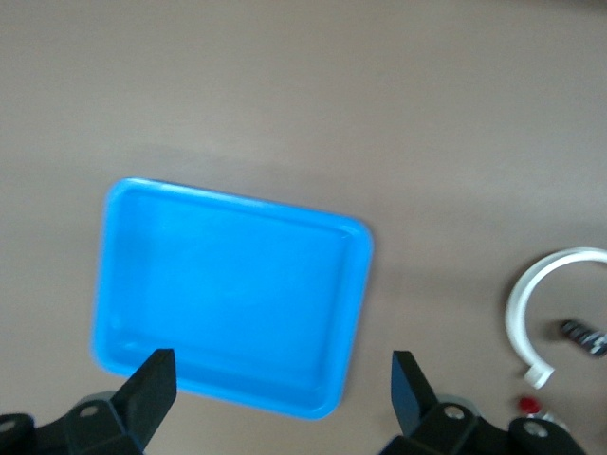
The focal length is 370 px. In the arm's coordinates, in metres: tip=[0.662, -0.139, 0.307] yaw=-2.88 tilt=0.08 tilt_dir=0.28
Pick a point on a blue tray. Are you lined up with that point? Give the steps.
Blue tray: at (228, 283)
Where the gripper would land: (317, 258)
Gap right in the picture ≈ -0.117 m
Gap up in the picture ≈ -0.033 m
Picture right, in the arm's axes = (cos(yaw), sin(yaw)) = (cos(-2.88), sin(-2.88)) = (-0.966, -0.259)
Picture up, in the arm's axes = (-sin(yaw), cos(yaw)) = (0.259, -0.966)
Move = gap right * picture right + gap up * picture up = -0.117 * (-0.966, -0.259) + (-0.033) * (0.259, -0.966) = (0.104, 0.062) m
Goal = tip + move = (0.662, -0.139) + (0.104, 0.062) = (0.766, -0.077) m
Length of the move = sqrt(0.104^2 + 0.062^2) = 0.121 m
Lined up (within 0.02 m)? 0.121 >= 0.02, so no
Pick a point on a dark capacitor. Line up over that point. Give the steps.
Dark capacitor: at (580, 335)
Where the gripper would land: (317, 258)
Gap right in the picture ≈ 0.305 m
Gap up in the picture ≈ -0.088 m
Picture right, in the arm's axes = (cos(yaw), sin(yaw)) = (cos(-2.88), sin(-2.88)) = (-0.966, -0.259)
Picture up, in the arm's axes = (-sin(yaw), cos(yaw)) = (0.259, -0.966)
Move = gap right * picture right + gap up * picture up = 0.305 * (-0.966, -0.259) + (-0.088) * (0.259, -0.966) = (-0.317, 0.006) m
Goal = tip + move = (0.662, -0.139) + (-0.317, 0.006) = (0.345, -0.133) m
Length of the move = sqrt((-0.317)^2 + 0.006^2) = 0.317 m
Lined up already (within 0.02 m)? 0.317 >= 0.02, so no
